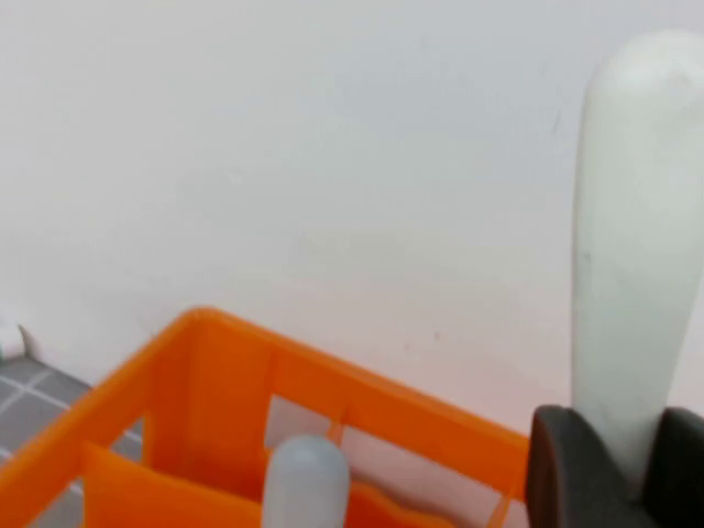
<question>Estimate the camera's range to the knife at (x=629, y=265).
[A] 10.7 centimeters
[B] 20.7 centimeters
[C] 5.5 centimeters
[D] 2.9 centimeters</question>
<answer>A</answer>
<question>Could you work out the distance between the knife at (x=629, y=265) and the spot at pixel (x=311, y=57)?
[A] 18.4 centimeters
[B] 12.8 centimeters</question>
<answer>A</answer>
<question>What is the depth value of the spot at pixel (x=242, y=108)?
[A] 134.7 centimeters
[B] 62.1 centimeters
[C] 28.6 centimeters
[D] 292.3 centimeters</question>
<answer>C</answer>
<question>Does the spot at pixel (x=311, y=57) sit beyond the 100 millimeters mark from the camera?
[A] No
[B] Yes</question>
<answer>B</answer>
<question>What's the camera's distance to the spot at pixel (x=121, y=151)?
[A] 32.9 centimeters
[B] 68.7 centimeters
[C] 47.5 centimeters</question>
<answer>A</answer>
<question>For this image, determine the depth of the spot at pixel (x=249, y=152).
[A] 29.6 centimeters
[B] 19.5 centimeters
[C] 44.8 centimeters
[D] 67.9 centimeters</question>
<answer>A</answer>
